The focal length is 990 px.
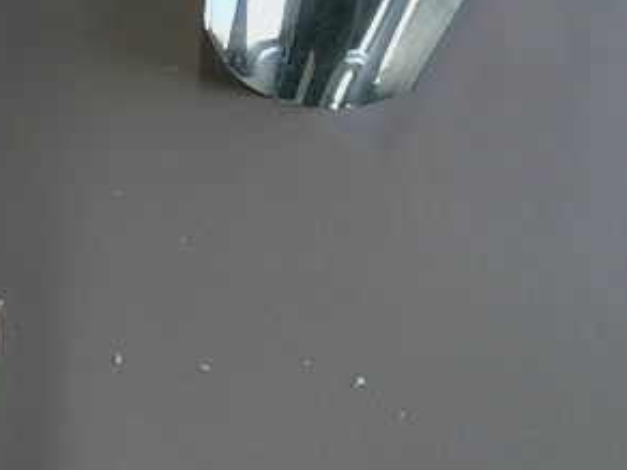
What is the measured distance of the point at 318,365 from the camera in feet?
1.097

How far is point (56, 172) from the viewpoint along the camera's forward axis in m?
0.319

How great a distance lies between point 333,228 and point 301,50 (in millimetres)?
60

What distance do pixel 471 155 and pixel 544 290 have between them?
0.168 ft

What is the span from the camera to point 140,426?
32.7 centimetres

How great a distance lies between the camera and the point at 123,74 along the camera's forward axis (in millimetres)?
320

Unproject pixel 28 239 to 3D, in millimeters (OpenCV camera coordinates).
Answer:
(-93, 2, 319)

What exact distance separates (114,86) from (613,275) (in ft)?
0.579

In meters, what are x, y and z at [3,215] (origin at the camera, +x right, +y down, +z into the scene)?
(-0.102, -0.006, 0.317)

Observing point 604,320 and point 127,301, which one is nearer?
point 127,301

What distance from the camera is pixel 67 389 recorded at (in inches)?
12.72

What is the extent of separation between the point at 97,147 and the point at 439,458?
154mm

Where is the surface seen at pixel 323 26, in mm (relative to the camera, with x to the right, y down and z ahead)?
(3, -65, 311)

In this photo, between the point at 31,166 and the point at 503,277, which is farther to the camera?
the point at 503,277

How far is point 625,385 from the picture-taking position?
34.9 centimetres

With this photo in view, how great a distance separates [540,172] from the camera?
13.41 inches

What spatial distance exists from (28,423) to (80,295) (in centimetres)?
4.6

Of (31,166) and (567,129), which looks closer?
(31,166)

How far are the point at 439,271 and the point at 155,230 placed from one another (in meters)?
0.095

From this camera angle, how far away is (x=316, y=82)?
316 millimetres

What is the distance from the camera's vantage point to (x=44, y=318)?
1.053 ft
